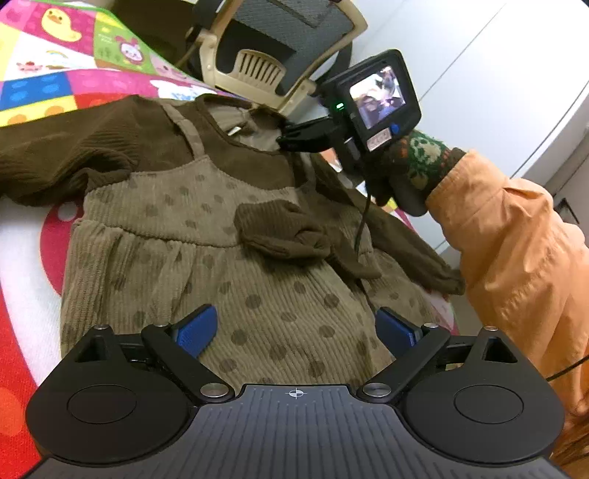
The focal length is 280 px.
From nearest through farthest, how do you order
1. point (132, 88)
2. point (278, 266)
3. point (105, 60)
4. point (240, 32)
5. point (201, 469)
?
point (201, 469) → point (278, 266) → point (132, 88) → point (105, 60) → point (240, 32)

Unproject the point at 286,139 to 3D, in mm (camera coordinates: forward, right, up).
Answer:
(294, -10, 118)

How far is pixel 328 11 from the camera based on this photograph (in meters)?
0.642

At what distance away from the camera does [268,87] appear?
85.5cm

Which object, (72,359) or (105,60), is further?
(105,60)

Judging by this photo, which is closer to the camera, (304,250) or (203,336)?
(203,336)

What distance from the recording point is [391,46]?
0.756 m

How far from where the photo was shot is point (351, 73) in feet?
0.600

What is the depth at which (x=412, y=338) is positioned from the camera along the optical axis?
0.098 metres

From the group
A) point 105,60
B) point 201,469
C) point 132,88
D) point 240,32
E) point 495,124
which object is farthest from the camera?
point 240,32

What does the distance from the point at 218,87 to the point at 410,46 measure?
673mm

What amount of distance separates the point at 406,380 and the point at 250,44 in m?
0.988

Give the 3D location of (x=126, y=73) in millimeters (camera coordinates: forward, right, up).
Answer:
(277, -238, 241)

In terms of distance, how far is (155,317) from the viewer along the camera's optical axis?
0.118 metres

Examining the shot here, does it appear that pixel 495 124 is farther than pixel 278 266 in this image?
Yes

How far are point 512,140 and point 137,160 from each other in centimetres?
78.8

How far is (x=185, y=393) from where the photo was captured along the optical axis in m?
0.061

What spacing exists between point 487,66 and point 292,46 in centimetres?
65.0

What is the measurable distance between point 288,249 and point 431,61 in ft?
2.887

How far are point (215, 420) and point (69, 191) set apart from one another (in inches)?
6.23

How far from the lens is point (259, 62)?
0.784 meters

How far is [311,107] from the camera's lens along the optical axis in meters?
1.017

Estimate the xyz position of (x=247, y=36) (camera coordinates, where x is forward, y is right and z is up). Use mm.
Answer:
(705, -157, 682)
